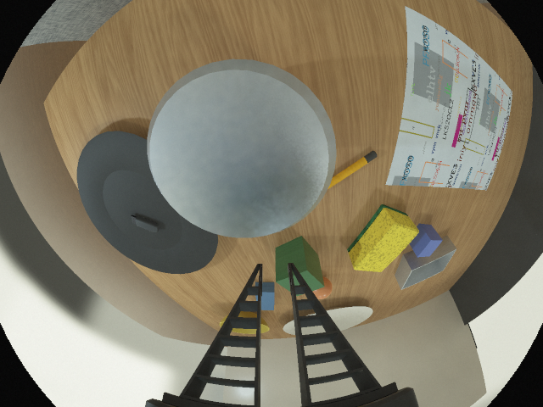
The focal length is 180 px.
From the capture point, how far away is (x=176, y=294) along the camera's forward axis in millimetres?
360

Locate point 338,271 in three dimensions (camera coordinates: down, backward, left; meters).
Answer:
(0.118, -0.289, -0.115)

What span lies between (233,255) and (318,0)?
319 millimetres

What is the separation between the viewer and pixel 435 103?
0.407ft

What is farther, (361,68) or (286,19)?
(361,68)

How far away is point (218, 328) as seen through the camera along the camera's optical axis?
511 mm

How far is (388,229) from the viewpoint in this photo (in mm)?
182

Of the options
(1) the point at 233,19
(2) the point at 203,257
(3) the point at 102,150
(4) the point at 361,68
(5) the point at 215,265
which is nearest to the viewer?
(1) the point at 233,19

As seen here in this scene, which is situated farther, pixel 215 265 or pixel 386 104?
pixel 215 265

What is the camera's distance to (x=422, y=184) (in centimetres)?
18.6

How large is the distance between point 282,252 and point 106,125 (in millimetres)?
275

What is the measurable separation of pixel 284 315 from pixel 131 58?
1.822 ft

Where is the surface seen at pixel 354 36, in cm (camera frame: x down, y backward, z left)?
(-14.4, -10.1, -7.2)

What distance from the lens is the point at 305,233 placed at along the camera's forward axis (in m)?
0.232

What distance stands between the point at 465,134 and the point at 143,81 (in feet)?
1.273

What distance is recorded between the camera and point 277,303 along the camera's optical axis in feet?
1.187

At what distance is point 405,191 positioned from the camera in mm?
193
